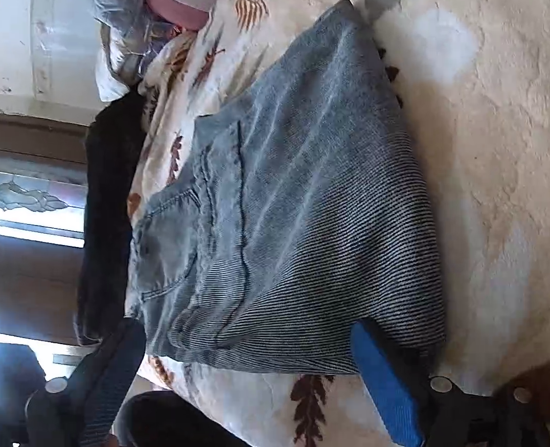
Query: From where this photo was taken, how far away is the spot at (87, 343) (inches)?
Result: roughly 24.8 inches
Query: For the spot at (63, 322) and the spot at (367, 112), which is farther from the camera?
Result: the spot at (63, 322)
Query: I want the one farther from the camera, the spot at (192, 380) or the spot at (70, 321).
Result: the spot at (70, 321)
Query: camera-to-spot at (41, 127) minus camera-to-spot at (450, 135) (inches)?
Result: roughly 40.4 inches
Query: how far away is the spot at (70, 321) from the spot at (41, 127)
Use inches.
Result: roughly 35.9 inches
Query: Measure how far the spot at (367, 112) and the spot at (87, 343) are from each other. Use inches.
Result: roughly 30.9 inches
Query: Measure the straight-line distance from the spot at (63, 322) to the spot at (192, 380). Use inches.
Result: roughly 41.7 inches
